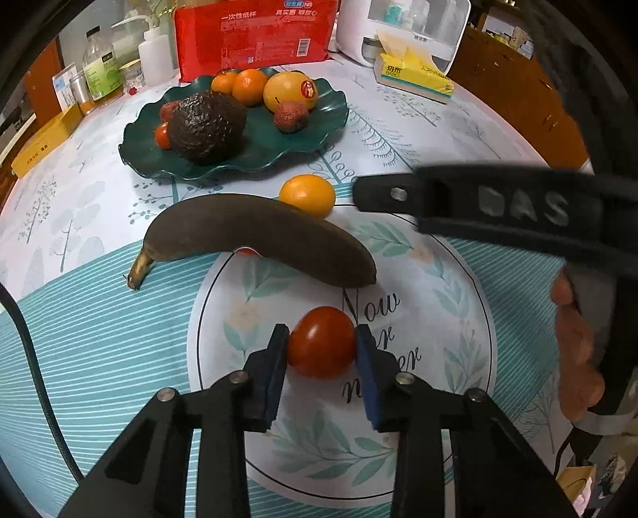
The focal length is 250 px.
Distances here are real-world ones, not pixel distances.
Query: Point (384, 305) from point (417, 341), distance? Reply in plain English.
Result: Point (384, 305) and point (417, 341) are 3.1 centimeters apart.
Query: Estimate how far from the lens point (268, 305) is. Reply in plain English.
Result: Looking through the camera, point (268, 305) is about 13.6 centimeters away.
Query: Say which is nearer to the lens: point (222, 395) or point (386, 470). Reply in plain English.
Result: In the depth comparison of point (222, 395) and point (386, 470), the closer one is point (222, 395).
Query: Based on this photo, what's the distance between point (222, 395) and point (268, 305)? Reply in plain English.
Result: The distance of point (222, 395) from point (268, 305) is about 7.2 centimeters.
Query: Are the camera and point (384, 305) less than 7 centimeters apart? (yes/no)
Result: No
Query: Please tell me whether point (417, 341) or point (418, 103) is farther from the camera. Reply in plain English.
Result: Comparing point (417, 341) with point (418, 103), the object at greater depth is point (418, 103).
